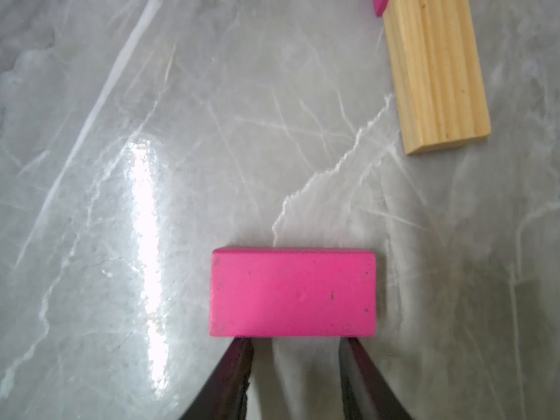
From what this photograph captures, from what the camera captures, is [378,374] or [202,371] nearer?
[378,374]

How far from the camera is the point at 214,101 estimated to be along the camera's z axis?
104 millimetres

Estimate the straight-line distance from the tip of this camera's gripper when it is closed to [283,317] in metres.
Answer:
0.019

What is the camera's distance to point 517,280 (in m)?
0.097

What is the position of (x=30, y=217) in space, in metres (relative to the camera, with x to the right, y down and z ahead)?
(-0.102, 0.003, 0.105)

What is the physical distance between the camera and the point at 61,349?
102 millimetres

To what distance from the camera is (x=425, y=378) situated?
97 mm

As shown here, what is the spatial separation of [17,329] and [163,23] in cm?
13.3

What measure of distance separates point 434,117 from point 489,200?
46 mm

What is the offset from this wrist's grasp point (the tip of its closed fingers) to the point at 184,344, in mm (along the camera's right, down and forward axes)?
(-46, 1, 6)

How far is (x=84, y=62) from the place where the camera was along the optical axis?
4.19 inches

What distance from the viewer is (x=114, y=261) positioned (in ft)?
0.338

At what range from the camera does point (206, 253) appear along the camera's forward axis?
0.102 metres

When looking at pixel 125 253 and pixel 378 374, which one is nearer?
pixel 378 374

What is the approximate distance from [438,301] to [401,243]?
0.028 m

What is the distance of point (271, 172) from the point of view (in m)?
0.102

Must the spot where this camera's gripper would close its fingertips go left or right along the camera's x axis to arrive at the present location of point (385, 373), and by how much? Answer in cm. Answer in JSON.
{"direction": "right", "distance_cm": 3.8}

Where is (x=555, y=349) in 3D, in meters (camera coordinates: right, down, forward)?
(0.121, 0.057, 0.095)

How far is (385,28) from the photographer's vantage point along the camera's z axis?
0.101 m

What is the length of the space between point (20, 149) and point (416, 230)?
0.559 ft

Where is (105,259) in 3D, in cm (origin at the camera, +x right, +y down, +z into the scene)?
(-7.2, 1.9, 10.3)

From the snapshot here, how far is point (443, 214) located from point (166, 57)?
136mm

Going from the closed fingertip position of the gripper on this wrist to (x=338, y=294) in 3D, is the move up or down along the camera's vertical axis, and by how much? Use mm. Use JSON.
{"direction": "up", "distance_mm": 22}

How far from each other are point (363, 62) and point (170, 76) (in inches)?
3.33
